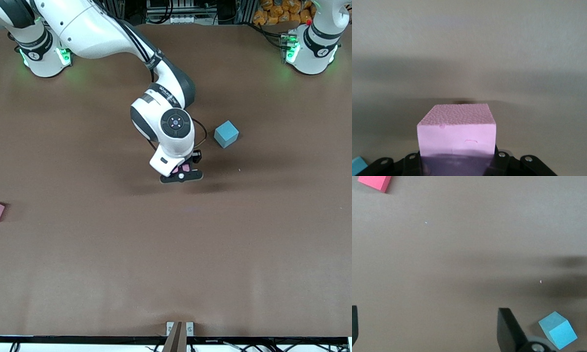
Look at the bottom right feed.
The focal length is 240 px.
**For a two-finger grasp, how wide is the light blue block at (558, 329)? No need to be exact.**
Approx. 7 centimeters

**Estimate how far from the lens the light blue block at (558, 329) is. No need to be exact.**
Approx. 61 centimeters

